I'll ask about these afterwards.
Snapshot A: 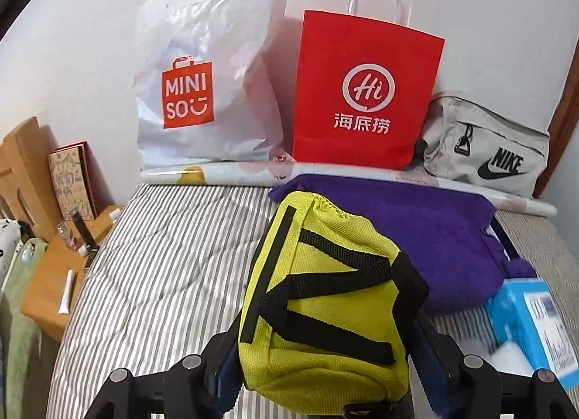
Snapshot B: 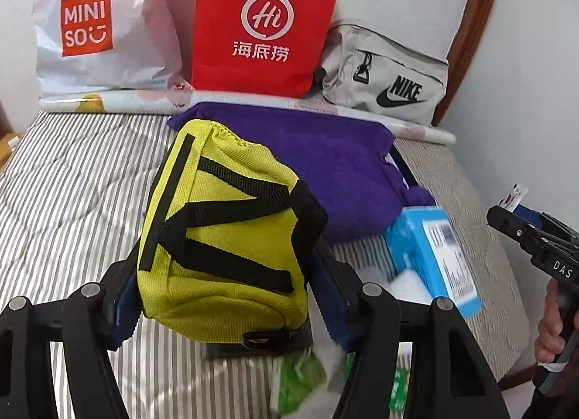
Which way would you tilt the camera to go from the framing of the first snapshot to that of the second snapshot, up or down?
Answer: down
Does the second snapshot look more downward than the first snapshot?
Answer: yes
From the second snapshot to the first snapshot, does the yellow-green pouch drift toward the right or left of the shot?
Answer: right
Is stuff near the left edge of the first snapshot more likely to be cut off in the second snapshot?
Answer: yes
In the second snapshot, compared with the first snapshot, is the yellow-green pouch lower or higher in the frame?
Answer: higher
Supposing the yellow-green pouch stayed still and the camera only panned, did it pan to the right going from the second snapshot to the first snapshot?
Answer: no
